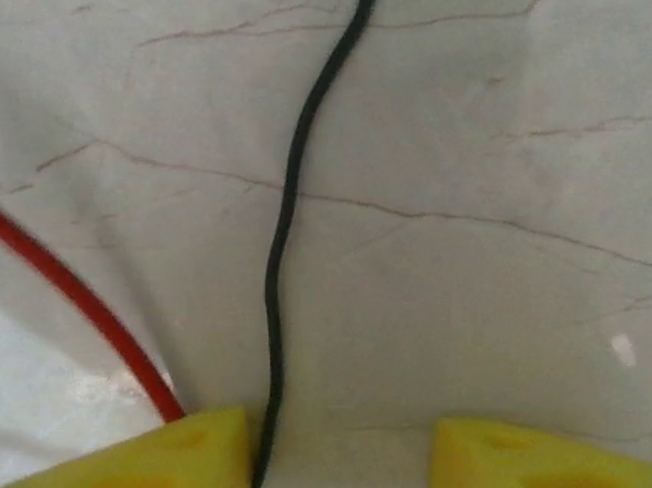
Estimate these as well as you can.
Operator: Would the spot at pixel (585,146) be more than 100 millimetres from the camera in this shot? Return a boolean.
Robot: false
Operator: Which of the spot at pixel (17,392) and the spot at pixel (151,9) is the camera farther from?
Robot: the spot at pixel (17,392)
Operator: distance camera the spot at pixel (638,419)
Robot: 86 millimetres
